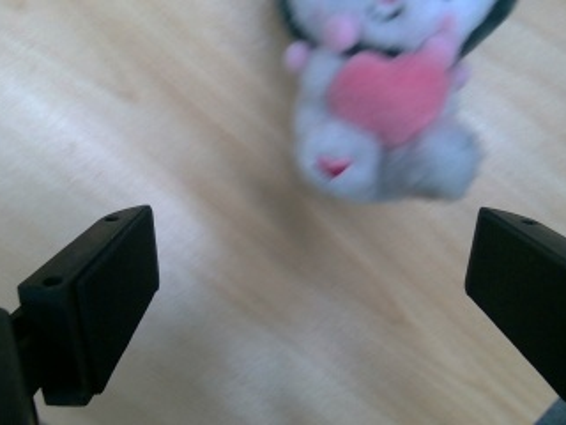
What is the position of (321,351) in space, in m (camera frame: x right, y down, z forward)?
(0.016, 0.059, 0.164)

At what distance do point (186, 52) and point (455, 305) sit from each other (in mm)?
150

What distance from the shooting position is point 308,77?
10.9 cm

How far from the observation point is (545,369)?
73 millimetres

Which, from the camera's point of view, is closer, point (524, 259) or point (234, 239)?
point (524, 259)

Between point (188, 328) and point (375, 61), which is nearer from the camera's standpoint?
point (375, 61)

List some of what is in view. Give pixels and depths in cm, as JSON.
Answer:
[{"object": "blurred plush", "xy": [384, 98], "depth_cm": 9.7}]

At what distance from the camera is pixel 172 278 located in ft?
0.508

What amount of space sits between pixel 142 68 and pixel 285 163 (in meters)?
0.064

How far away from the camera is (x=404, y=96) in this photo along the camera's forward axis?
9.7 centimetres

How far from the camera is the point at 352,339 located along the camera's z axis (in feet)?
0.538

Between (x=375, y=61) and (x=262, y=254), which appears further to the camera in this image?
(x=262, y=254)

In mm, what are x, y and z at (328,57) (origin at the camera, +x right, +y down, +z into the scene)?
(12, -42, 105)

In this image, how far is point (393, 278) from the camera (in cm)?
16.1

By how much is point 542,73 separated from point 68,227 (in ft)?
0.643

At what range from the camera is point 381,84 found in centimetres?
9.7

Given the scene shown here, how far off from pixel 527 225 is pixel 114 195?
136 mm

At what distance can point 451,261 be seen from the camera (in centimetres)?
16.2
